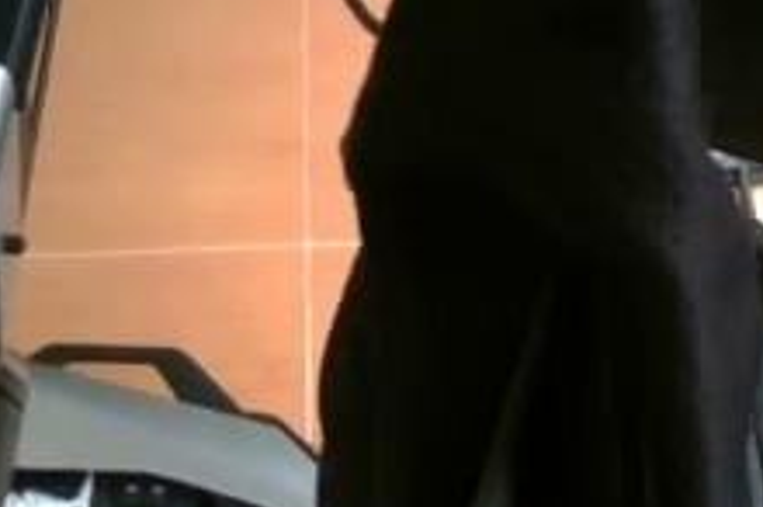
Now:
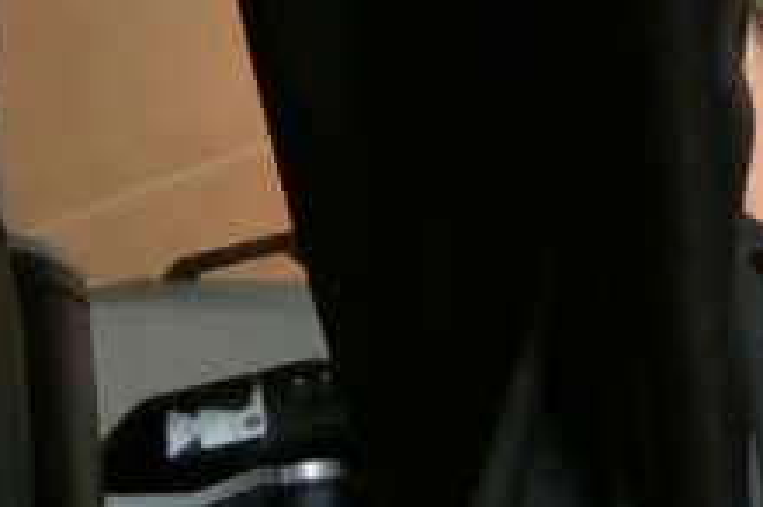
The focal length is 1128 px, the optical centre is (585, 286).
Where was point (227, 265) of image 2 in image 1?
[96, 362]
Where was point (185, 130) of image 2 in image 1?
[83, 214]
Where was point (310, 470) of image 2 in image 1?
out of view
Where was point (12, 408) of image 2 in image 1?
out of view
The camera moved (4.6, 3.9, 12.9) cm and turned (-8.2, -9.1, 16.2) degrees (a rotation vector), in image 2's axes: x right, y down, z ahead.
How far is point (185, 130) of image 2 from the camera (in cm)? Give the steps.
In image 1: (83, 214)
Lens distortion: small
Corrected for the turn = (83, 214) rotated by (8.2, 9.1, -16.2) degrees = (257, 173)
Parallax in x = 257 - 185 = 72 px
Pixels from centre = 257 - 585 = -328 px
Depth = (focal length · move right - pixels from centre · move ahead) / parallax = (1128 · 4.6 - (-328) · 12.9) / 72 = (5188.8 - (-4231.2)) / 72 = 9420 / 72 = 130.8 cm
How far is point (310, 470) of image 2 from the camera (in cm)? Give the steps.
In image 1: out of view, so can't triangulate
Depth by eye ≈ 97.2 cm
